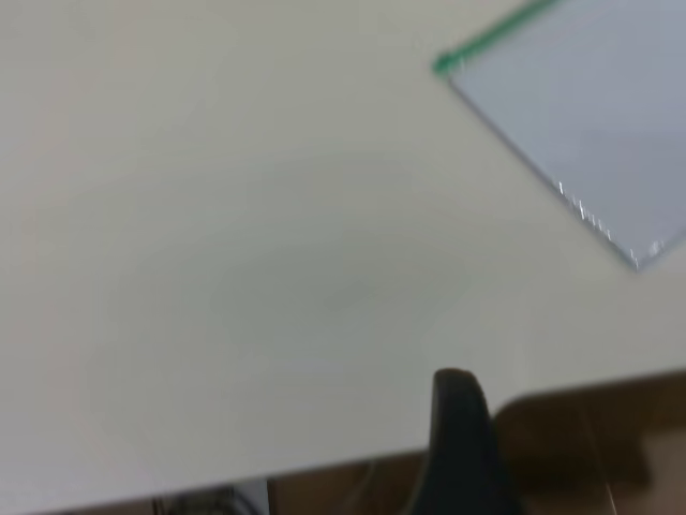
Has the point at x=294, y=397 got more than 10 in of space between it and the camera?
Yes.
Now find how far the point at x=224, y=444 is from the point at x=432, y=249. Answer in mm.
Best guess: 197 mm.
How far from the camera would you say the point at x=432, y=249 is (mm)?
It's about 477 mm away.
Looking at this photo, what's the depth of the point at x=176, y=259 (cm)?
I'd estimate 48.3 cm.
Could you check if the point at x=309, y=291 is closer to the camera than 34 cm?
No.
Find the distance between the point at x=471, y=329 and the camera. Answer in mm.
Roughly 454 mm from the viewpoint.
